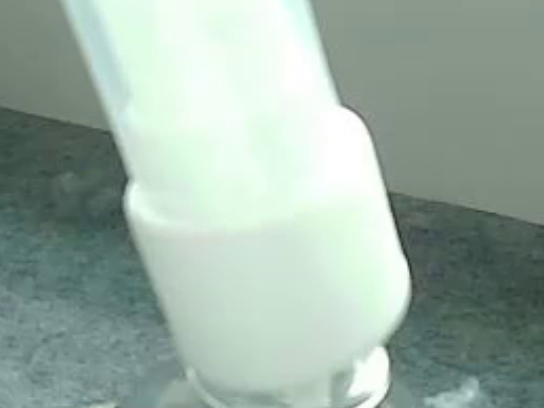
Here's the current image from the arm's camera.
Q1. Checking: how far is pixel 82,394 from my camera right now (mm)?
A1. 340 millimeters

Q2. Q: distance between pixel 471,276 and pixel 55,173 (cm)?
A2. 22.0 centimeters

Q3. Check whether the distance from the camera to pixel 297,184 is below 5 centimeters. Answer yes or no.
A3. no

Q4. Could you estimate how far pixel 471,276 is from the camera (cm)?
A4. 43.0 centimeters

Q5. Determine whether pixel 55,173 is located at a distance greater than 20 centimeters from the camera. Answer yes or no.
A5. yes

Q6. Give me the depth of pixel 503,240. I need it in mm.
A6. 459 millimeters

